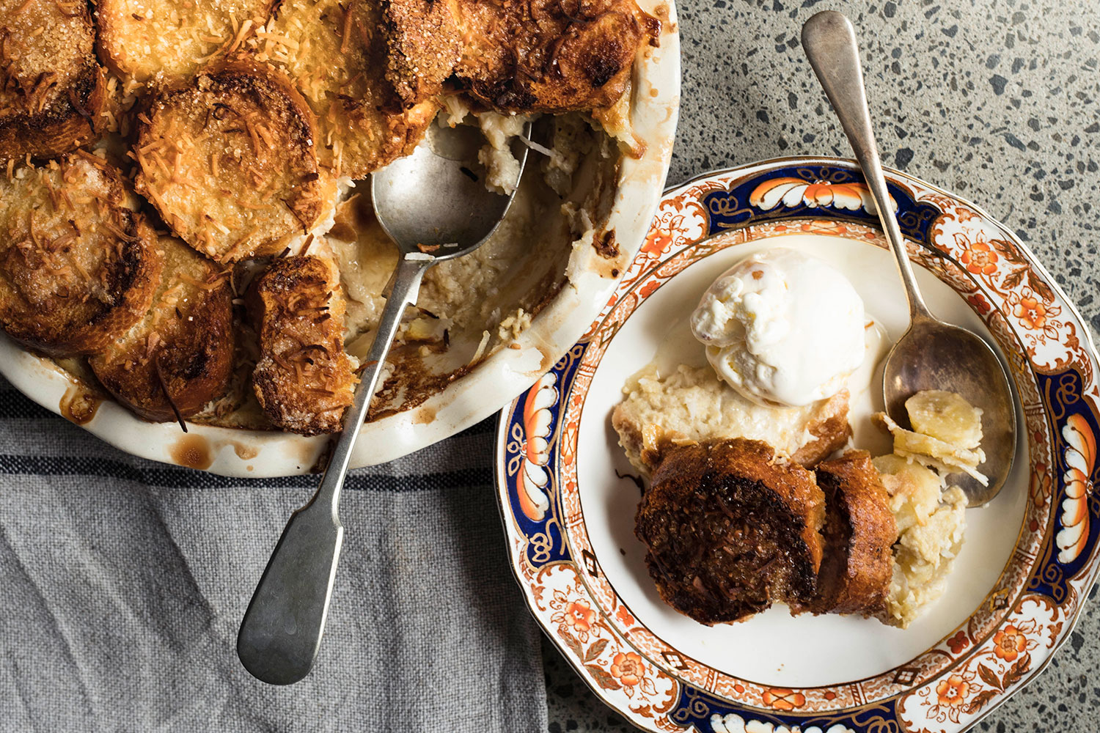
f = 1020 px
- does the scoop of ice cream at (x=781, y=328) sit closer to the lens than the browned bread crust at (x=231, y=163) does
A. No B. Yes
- A
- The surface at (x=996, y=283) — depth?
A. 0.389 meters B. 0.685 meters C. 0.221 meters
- A
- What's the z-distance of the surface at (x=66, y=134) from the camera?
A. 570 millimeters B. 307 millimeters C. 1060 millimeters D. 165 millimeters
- B
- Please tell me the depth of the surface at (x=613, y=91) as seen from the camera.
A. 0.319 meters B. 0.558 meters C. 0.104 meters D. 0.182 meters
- A
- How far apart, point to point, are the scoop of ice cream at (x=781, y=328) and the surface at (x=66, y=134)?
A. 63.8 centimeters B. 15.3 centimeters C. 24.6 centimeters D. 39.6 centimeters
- C
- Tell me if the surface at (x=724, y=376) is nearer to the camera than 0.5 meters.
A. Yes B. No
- A
